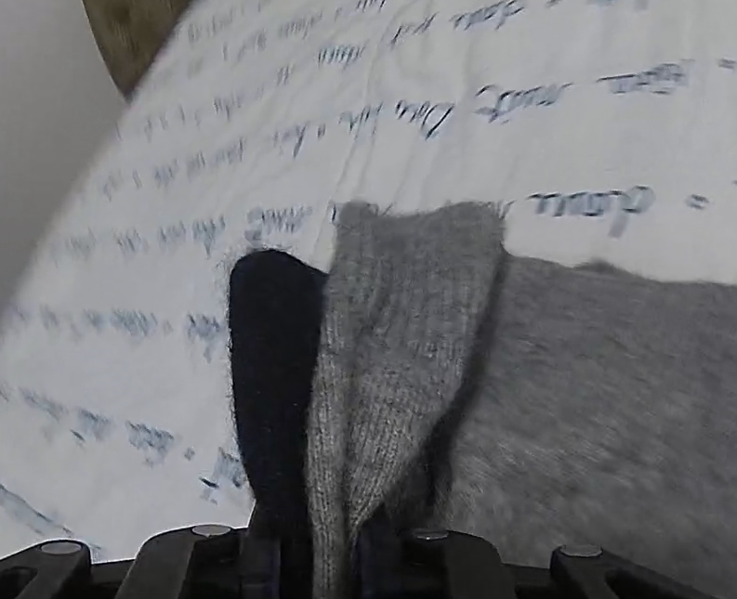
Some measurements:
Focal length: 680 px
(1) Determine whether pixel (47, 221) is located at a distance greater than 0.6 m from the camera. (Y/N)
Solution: Y
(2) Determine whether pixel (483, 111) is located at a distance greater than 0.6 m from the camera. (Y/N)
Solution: N
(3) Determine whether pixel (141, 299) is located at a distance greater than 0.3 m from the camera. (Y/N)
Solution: Y
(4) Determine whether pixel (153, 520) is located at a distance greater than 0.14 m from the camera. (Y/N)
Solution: Y
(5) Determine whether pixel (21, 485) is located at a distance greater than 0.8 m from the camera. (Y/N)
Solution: N
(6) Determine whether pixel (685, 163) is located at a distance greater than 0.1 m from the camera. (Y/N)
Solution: Y
